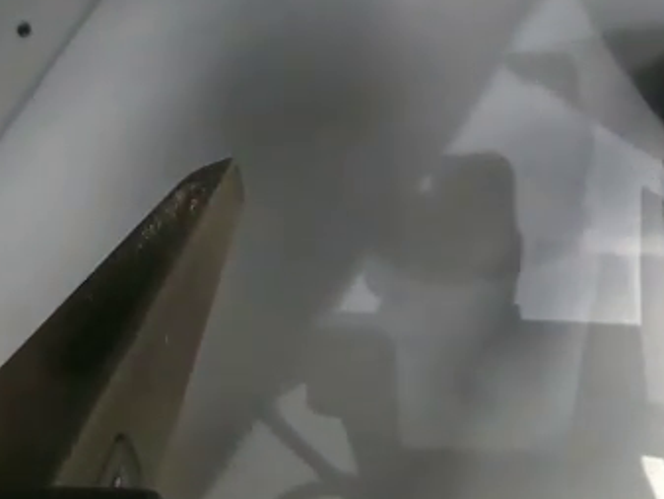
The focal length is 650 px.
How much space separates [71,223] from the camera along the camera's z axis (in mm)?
253

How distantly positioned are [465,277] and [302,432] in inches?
2.63

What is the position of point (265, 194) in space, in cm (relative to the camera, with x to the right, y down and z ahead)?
(-2.1, -1.9, 22.4)

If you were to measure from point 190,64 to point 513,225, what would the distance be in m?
0.135

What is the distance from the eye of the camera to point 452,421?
180 mm

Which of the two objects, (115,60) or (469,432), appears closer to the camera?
(469,432)

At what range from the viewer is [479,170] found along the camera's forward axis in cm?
19.6

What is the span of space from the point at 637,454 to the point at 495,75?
12.1cm

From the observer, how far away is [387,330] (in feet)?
0.638

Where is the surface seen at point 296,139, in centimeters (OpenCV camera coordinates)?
(-1.1, -3.8, 22.4)

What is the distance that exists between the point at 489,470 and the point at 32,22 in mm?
226

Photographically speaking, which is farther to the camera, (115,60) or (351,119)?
(115,60)

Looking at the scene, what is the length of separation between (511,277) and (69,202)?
16.5 cm

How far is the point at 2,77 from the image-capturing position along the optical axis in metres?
0.262

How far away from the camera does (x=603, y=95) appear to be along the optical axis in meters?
0.187

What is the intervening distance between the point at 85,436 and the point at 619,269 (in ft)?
0.478

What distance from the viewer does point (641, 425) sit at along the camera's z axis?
16.3 cm

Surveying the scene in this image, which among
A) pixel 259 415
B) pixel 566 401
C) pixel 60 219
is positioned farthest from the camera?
pixel 60 219

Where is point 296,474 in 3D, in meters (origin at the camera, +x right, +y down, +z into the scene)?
(-0.009, 0.065, 0.194)

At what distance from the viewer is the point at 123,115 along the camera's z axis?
254 mm

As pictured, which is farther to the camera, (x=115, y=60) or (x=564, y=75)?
(x=115, y=60)

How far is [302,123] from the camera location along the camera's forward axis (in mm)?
224

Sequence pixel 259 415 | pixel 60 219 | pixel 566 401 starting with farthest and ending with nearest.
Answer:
1. pixel 60 219
2. pixel 259 415
3. pixel 566 401
